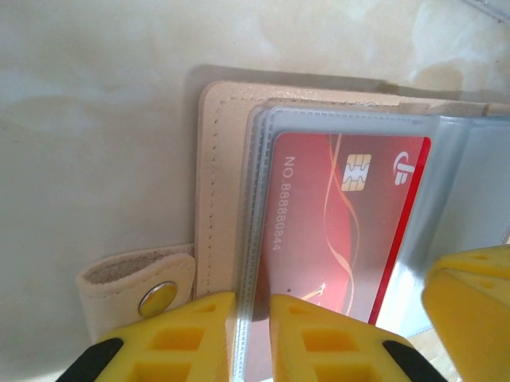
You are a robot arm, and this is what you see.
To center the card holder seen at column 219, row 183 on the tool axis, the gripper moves 0.9 cm to the left and 3.8 cm up.
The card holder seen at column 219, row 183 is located 4.0 cm from the end effector's fingertips.
